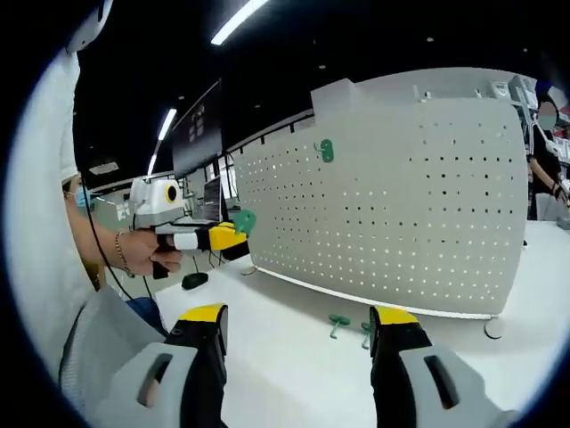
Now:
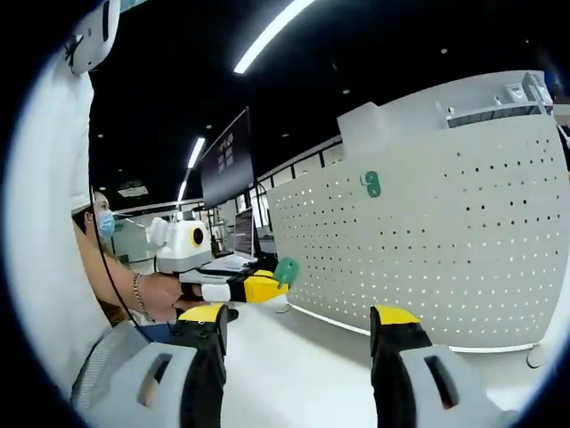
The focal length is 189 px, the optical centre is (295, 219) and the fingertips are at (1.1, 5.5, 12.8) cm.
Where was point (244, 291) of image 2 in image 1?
[209, 238]
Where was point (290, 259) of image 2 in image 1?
[248, 211]
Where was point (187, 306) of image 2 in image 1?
[163, 258]
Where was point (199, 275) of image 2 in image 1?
[172, 227]
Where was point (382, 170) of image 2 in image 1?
[337, 139]
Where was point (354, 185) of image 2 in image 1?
[310, 152]
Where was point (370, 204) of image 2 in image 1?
[325, 169]
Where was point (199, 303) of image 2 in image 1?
[172, 256]
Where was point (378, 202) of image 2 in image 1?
[332, 167]
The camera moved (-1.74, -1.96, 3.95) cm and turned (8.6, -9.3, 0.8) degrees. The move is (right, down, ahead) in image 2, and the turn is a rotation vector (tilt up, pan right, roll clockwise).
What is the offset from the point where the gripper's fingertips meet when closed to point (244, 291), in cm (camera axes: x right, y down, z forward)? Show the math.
In image 1: (209, 238)
Lens distortion: too large to triangulate
Depth by eye: about 18.9 cm
Right of the camera: about -5.5 cm
Down from the camera: about 7.8 cm
Offset = (right, down, depth) - fingertips = (-5.5, 7.8, 18.9) - (1.1, 5.5, 12.8) = (-6.6, 2.3, 6.1) cm
Between the fingers? no
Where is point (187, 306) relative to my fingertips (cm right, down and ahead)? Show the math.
In image 1: (163, 258)
Lens distortion: too large to triangulate
Depth by eye: about 20.5 cm
Right of the camera: about -14.6 cm
Down from the camera: about 11.8 cm
Offset = (right, down, depth) - fingertips = (-14.6, 11.8, 20.5) - (1.1, 5.5, 12.8) = (-15.7, 6.3, 7.7) cm
Between the fingers? no
